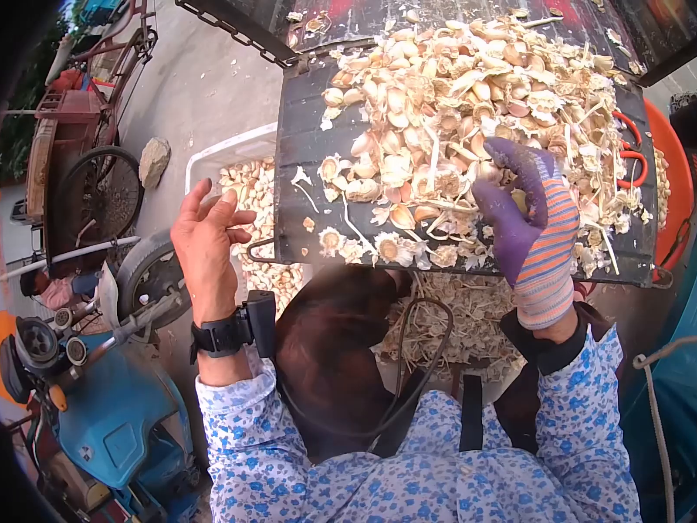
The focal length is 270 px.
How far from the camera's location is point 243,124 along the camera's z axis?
86.3 cm

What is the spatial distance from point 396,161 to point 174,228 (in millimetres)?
238

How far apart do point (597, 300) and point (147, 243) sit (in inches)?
52.23

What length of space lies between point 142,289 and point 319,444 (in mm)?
782

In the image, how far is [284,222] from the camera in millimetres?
350

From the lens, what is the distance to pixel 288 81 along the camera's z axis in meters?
0.320

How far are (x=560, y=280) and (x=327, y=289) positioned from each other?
322mm

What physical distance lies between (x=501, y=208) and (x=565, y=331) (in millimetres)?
115

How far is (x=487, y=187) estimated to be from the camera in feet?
0.591

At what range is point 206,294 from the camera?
21.7cm

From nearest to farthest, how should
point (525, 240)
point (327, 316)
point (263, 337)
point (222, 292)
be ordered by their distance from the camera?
point (525, 240) < point (222, 292) < point (263, 337) < point (327, 316)

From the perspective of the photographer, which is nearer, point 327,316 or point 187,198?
point 187,198

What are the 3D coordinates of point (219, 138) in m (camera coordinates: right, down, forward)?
(-0.524, -0.483, 0.898)

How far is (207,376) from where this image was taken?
0.225m

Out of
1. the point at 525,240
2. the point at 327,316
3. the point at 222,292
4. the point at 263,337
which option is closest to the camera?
the point at 525,240

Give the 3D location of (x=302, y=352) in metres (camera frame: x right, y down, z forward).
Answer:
(-0.054, 0.101, 0.286)

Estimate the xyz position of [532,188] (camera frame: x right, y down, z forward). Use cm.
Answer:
(12.0, -5.0, 14.2)

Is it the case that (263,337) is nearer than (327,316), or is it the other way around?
(263,337)

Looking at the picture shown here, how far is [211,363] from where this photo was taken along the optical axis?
22.4 centimetres

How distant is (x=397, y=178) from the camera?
10.53 inches

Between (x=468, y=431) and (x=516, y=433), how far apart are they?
0.076 meters

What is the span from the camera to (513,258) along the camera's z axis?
160 mm
